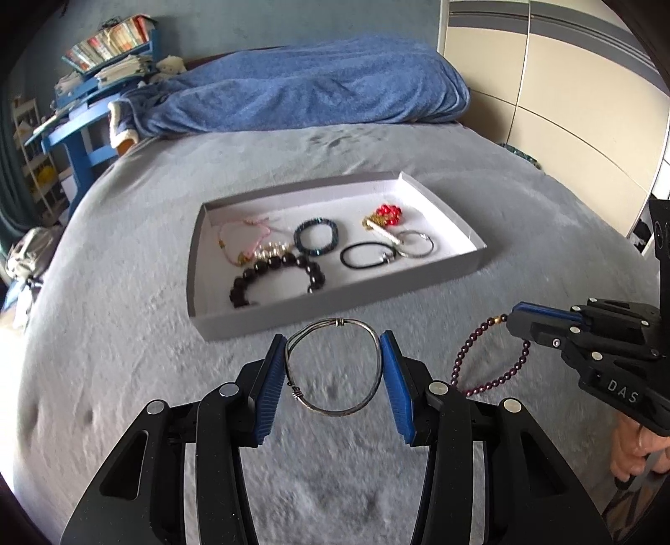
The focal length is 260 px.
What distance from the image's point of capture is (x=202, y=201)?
1.199 feet

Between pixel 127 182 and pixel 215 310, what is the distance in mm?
501

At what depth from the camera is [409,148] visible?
568mm

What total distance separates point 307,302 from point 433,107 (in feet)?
3.049

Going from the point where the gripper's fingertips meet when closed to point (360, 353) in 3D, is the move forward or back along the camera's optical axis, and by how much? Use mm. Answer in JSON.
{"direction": "forward", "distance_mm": 67}

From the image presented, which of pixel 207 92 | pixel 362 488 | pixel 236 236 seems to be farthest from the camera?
pixel 207 92

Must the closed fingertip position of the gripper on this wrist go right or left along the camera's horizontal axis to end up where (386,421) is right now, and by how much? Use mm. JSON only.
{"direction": "right", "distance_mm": 36}

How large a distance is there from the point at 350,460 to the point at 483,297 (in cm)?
20.3

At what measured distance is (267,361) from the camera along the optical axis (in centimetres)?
9.7

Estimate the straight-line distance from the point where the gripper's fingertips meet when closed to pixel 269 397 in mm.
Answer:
52

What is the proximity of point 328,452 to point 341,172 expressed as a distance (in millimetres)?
428

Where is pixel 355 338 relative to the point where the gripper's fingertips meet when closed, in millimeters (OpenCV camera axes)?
(16, 15, 76)

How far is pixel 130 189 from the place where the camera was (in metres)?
0.409

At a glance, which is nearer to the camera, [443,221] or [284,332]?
[284,332]

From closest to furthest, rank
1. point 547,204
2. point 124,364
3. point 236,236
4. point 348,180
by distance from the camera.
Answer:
point 124,364, point 236,236, point 348,180, point 547,204

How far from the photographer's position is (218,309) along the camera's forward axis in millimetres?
219

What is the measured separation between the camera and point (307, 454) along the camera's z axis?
142 mm

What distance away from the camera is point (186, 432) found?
6.0 centimetres

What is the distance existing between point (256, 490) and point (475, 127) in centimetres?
190.3

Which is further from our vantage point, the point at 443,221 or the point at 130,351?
the point at 443,221

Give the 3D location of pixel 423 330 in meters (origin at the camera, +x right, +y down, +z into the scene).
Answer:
(0.077, 0.047, 0.213)

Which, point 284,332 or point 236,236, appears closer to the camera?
point 284,332

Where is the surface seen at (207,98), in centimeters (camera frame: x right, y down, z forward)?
(-44.5, -61.9, 65.5)

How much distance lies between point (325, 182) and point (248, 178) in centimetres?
17.0

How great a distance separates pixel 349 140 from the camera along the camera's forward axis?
588mm

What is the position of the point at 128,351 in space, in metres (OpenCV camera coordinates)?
(-0.198, 0.071, 0.180)

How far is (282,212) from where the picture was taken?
1.095 ft
